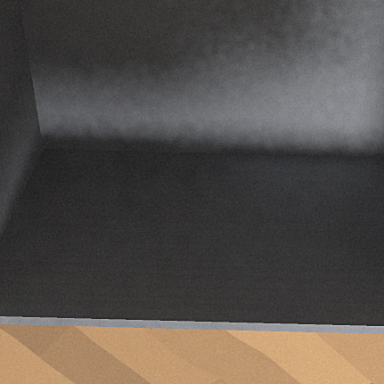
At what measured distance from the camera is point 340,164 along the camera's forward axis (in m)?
0.25

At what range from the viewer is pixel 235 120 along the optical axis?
0.820ft

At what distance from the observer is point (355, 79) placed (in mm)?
238

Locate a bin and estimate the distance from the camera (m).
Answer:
(221,143), 0.256 m

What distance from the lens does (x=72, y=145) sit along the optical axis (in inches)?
10.26

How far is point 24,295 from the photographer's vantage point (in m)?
0.20

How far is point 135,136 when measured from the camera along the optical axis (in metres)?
0.26

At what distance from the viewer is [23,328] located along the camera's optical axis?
32.3 centimetres

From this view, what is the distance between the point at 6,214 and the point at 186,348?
0.13 m

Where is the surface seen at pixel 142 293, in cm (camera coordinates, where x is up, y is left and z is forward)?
(-2.9, 1.4, 19.7)

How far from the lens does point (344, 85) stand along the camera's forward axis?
0.24 meters

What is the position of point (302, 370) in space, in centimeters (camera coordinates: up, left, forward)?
(-8.6, -5.3, 32.8)
